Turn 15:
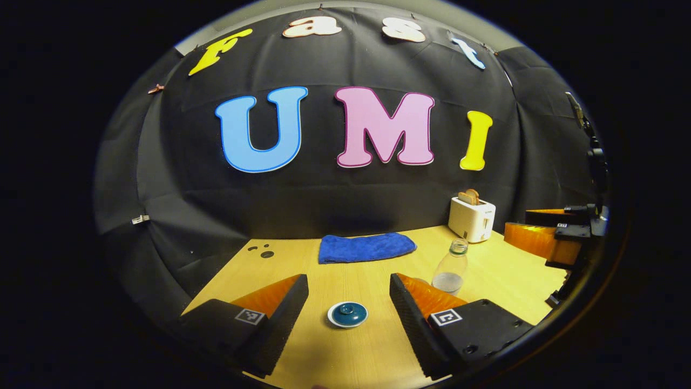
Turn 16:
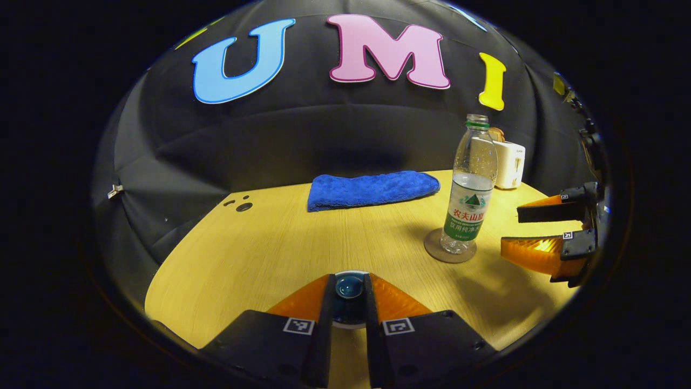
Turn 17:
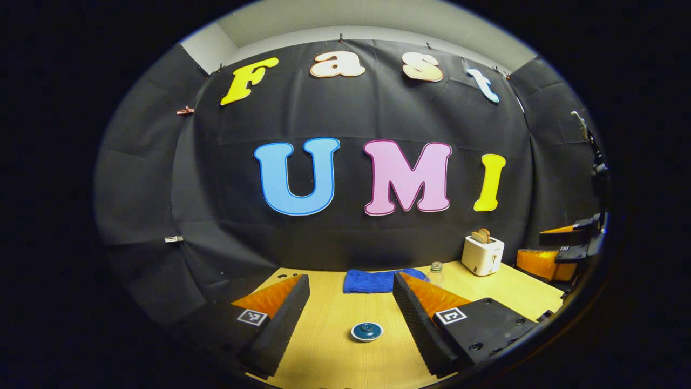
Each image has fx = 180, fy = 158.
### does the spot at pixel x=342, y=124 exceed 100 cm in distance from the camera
no

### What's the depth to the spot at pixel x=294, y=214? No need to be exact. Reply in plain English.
Seen from the camera, the spot at pixel x=294, y=214 lies at a depth of 65 cm.

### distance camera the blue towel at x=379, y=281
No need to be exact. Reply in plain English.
Along the camera's viewing axis, the blue towel at x=379, y=281 is 63 cm out.

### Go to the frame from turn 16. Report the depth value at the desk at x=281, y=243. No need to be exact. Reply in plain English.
From where the picture was taken, the desk at x=281, y=243 is about 30 cm away.

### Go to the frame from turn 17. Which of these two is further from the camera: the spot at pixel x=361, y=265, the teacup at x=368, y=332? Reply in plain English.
Between the spot at pixel x=361, y=265 and the teacup at x=368, y=332, the more distant from the lens is the spot at pixel x=361, y=265.

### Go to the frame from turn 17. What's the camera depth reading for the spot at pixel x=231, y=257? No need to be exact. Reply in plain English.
The photo places the spot at pixel x=231, y=257 at a depth of 68 cm.

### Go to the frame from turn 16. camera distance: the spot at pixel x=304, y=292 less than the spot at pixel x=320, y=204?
yes

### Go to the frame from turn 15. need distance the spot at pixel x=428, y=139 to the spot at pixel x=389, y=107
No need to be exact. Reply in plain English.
Measured in 3D, the distance from the spot at pixel x=428, y=139 to the spot at pixel x=389, y=107 is 19 cm.

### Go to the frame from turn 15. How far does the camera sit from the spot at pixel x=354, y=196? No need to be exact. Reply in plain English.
The estimated depth of the spot at pixel x=354, y=196 from the camera is 61 cm.

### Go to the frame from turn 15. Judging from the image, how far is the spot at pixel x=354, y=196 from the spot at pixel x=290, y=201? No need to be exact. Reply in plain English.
The actual distance between the spot at pixel x=354, y=196 and the spot at pixel x=290, y=201 is close to 23 cm.

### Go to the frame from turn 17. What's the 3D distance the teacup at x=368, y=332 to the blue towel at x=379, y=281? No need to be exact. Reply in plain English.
A string stretched from the teacup at x=368, y=332 to the blue towel at x=379, y=281 would measure 34 cm.

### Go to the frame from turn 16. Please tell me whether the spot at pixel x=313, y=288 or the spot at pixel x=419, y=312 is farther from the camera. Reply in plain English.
Of the spot at pixel x=313, y=288 and the spot at pixel x=419, y=312, the one sitting further away is the spot at pixel x=313, y=288.

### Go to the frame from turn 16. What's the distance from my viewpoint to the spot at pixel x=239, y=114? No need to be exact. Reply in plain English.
The camera sees the spot at pixel x=239, y=114 at a depth of 35 cm.

